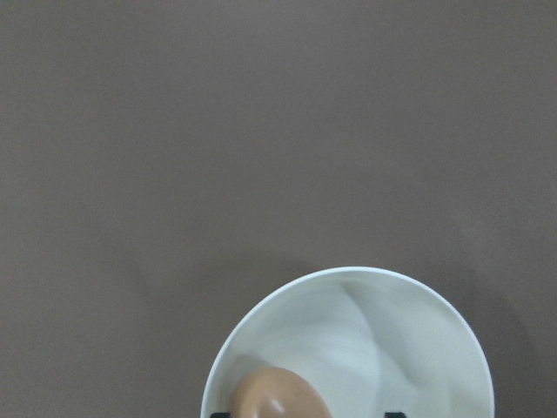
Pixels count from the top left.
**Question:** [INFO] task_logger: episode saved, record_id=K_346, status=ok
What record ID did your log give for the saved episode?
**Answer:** The log gives the record ID as K_346.

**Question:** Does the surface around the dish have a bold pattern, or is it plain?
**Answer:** It looks plain, with no bold pattern.

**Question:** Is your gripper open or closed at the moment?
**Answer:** I can't tell, because too little of my gripper is clearly visible in this view.

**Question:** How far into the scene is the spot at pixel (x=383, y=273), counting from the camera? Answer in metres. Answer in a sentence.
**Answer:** That's 0.170 metres.

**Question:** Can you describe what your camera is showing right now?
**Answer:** I see a round white bowl near the bottom of the view, with a smooth brownish, egg-like object inside it. The bowl rests on a plain grey-brown surface that fills the rest of the picture.

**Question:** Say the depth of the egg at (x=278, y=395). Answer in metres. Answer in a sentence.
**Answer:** That's 0.174 metres.

